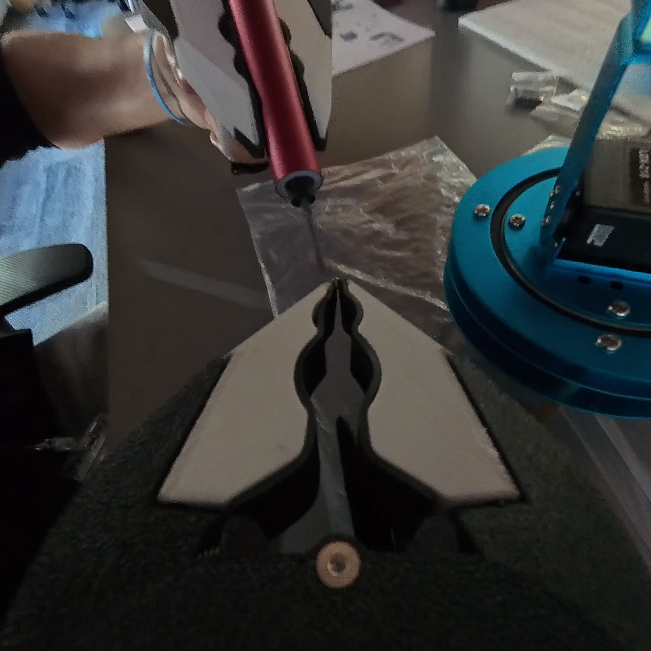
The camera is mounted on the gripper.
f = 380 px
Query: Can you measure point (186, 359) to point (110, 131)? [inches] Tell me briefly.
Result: It's about 12.0 inches.
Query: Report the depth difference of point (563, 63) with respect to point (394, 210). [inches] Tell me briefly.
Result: I'd say 2.9 inches.
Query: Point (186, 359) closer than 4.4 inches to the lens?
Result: Nope
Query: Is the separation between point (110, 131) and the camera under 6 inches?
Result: Nope
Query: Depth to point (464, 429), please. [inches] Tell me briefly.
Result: Its depth is about 2.9 inches.
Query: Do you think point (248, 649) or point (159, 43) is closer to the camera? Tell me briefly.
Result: Point (248, 649).
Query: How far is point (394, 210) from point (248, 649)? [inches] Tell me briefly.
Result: It comes to 10.5 inches.
